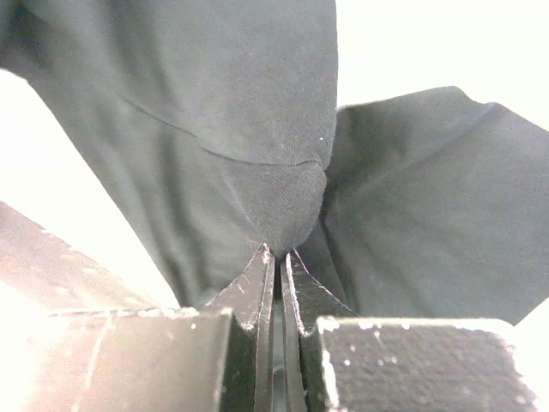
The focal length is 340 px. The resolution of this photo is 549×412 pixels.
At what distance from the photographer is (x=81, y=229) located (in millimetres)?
310

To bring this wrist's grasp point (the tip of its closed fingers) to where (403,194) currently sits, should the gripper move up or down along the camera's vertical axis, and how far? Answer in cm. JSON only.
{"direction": "up", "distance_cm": 2.8}

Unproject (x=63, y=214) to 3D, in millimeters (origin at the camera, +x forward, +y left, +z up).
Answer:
(311, 203, -3)

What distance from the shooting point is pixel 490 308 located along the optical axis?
7.81 inches

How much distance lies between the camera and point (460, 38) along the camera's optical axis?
0.165 meters

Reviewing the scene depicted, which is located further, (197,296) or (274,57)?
(197,296)

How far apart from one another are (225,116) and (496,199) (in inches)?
6.29

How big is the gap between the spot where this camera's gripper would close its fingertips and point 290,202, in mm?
31

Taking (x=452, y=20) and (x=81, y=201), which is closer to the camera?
(x=452, y=20)

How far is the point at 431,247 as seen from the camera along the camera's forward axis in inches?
7.93

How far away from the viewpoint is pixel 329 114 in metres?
0.186

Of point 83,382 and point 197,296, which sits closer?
point 83,382

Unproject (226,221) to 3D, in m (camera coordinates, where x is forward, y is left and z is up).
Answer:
(0.229, 0.037, -0.007)

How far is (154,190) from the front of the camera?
24.3cm

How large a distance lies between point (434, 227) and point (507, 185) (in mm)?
43

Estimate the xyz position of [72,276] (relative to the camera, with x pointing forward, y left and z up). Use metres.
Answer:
(0.334, 0.209, -0.065)

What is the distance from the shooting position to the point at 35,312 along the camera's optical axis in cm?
37.9

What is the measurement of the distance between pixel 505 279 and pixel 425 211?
0.059 m

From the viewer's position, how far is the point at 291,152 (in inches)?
7.69

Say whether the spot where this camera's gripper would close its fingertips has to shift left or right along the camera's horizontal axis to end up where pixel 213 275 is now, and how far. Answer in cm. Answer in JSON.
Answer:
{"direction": "left", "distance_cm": 4.9}

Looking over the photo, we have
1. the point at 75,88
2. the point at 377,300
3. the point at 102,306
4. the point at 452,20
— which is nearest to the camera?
the point at 452,20

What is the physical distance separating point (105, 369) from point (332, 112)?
0.175 metres

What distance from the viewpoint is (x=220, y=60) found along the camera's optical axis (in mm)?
195

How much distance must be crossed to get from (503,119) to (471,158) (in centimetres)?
2.3

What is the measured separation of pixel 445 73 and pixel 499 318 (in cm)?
14.4

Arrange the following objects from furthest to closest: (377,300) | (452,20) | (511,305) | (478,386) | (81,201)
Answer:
1. (81,201)
2. (377,300)
3. (511,305)
4. (452,20)
5. (478,386)

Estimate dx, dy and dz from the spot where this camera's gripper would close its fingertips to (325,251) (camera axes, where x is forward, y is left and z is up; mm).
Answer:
(77, -31, -9)
